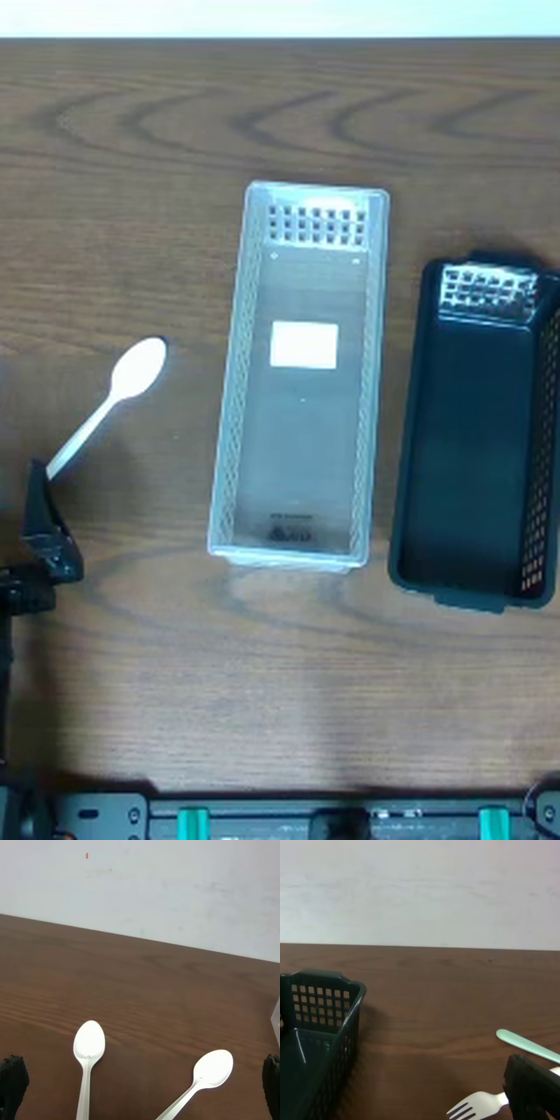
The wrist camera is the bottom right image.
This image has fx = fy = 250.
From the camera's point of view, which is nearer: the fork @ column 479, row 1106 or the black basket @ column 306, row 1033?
fork
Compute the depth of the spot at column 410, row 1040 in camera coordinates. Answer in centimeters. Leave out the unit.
34.7
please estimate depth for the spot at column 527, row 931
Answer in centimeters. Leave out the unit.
61.8
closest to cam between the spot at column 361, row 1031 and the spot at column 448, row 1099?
spot at column 448, row 1099
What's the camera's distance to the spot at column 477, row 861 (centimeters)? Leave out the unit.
52.3
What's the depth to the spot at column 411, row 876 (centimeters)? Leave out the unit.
52.6
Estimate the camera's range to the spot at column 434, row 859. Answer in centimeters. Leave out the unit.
51.2
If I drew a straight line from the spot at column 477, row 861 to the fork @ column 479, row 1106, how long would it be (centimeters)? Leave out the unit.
44.9
